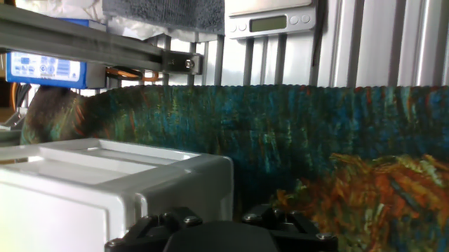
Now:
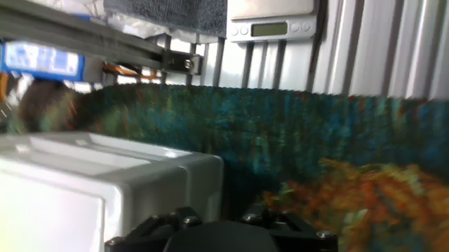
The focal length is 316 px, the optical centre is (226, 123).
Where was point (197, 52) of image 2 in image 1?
[197, 51]
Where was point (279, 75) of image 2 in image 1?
[282, 71]
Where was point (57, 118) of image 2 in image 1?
[66, 125]
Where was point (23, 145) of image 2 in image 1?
[34, 154]
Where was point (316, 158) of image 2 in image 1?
[325, 153]
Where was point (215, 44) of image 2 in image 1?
[215, 42]
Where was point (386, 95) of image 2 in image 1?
[394, 85]
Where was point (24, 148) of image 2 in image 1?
[34, 158]
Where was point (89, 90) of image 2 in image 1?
[94, 94]
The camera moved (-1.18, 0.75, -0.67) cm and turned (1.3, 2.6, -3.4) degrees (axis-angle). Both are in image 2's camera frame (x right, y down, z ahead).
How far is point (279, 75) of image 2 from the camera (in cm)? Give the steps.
Match in image 1: (282, 71)
Lens distortion: small
With the camera's turn undone = (282, 71) rotated by (-1.3, -2.6, 3.4) degrees = (270, 82)
Parallax in x = 270 − 279 = -9 px, too small to triangulate
Estimated depth ≈ 38.3 cm
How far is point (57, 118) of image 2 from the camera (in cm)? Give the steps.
Match in image 1: (66, 125)
Lens distortion: small
With the camera's turn undone = (66, 125) rotated by (-1.3, -2.6, 3.4) degrees = (47, 122)
Parallax in x = 47 − 57 = -10 px
Pixels from centre = 47 − 226 = -179 px
Depth = (focal length × move right − pixels from centre × move ahead) / parallax = (316 × (-1.18) − (-179) × (-0.67)) / (-10) = (-372.88 − 119.93) / (-10) = -492.81 / (-10) = 49.3 cm
